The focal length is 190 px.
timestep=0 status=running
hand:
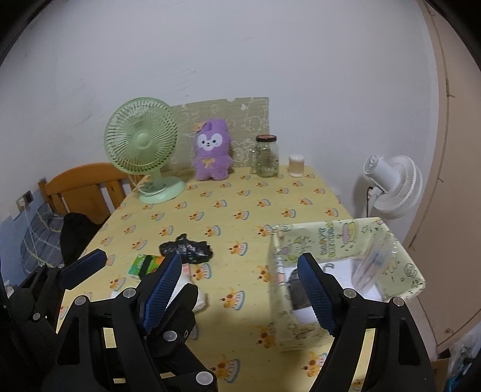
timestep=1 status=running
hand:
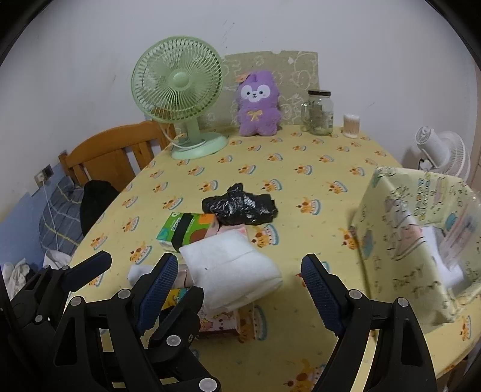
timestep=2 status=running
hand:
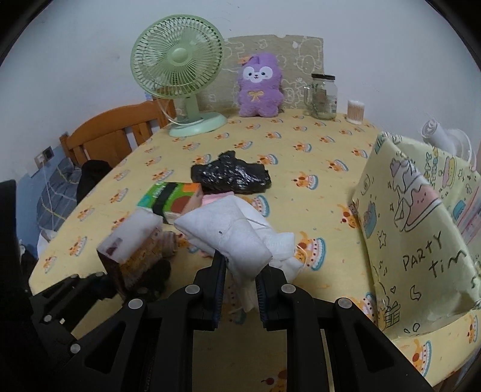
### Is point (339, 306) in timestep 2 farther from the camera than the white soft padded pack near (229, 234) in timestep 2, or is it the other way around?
white soft padded pack near (229, 234) in timestep 2

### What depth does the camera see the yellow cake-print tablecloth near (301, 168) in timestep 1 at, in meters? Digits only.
0.352

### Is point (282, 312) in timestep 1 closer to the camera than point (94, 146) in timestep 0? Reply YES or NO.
YES

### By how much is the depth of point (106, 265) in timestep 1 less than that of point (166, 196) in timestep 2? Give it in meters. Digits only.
0.074

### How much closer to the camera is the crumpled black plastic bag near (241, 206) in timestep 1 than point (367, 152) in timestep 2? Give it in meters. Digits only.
0.054

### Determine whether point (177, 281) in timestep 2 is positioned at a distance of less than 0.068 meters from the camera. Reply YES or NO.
NO

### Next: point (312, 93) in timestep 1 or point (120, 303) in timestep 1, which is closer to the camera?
point (120, 303) in timestep 1

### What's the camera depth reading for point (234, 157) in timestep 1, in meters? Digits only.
0.433

